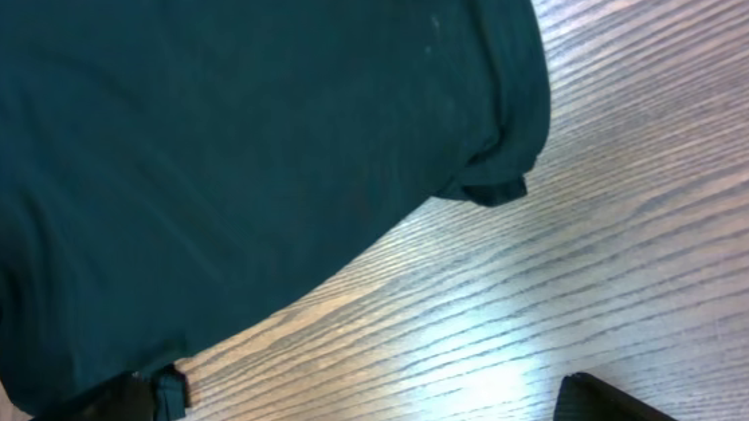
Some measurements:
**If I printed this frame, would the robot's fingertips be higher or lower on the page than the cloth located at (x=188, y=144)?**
lower

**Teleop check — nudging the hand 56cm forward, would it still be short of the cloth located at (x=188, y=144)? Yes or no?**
no

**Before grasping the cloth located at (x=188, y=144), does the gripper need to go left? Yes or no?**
yes

